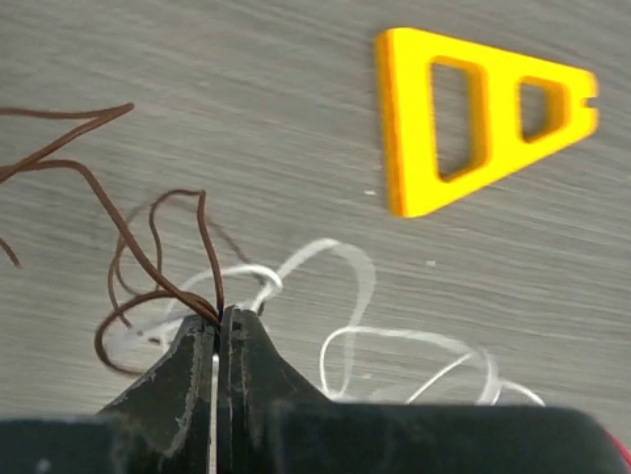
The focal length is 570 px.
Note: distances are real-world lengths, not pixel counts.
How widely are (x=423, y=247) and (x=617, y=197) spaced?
138 millimetres

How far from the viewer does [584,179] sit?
0.37 metres

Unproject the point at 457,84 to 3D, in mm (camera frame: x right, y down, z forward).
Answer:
(76, -83, 326)

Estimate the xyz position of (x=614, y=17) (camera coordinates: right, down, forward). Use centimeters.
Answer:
(17.4, -12.9, 36.3)

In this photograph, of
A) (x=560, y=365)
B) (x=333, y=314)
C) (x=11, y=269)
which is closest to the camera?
(x=11, y=269)

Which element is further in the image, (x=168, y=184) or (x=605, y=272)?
(x=605, y=272)

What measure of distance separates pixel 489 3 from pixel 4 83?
258 millimetres

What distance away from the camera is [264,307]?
0.30 meters

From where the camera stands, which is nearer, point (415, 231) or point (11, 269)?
point (11, 269)

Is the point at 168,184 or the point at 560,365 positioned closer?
the point at 168,184

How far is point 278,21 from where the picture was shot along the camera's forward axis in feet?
0.93

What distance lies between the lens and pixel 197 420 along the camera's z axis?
75mm

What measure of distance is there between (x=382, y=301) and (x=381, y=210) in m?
0.05

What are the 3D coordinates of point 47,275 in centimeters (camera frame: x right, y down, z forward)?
(-12.6, 1.8, 25.3)

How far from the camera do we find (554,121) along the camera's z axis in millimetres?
347

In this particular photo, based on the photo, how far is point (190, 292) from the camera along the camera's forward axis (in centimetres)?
28.3

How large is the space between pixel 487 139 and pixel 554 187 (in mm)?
64

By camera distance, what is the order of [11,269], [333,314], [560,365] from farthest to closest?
[560,365], [333,314], [11,269]

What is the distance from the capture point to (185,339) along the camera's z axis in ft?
0.38

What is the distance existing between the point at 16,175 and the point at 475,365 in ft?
0.90

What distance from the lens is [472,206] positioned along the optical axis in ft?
1.11

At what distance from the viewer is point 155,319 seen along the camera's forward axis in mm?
274

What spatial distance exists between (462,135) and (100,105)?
0.642 feet
